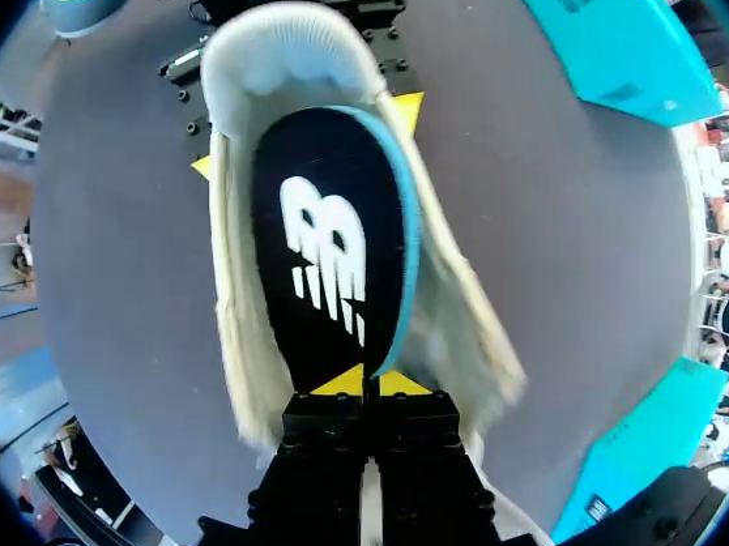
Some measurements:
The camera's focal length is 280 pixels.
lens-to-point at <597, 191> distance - 6.9 inches
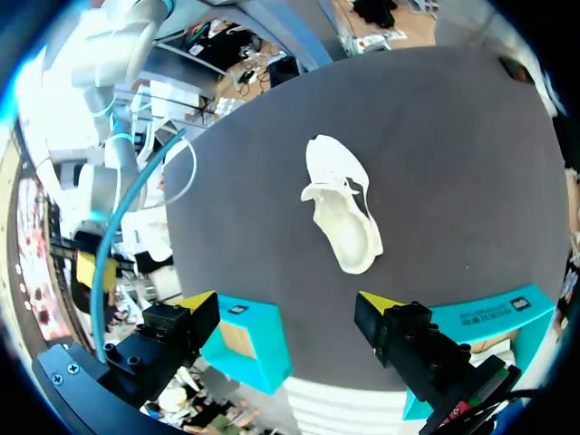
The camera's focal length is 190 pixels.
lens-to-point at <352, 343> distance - 16.6 inches
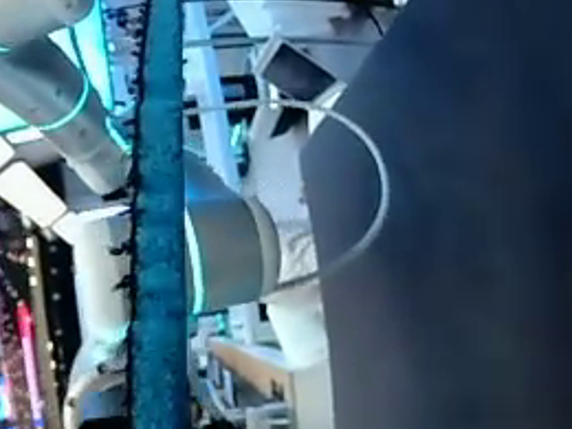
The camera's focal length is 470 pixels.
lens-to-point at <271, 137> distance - 146.6 inches
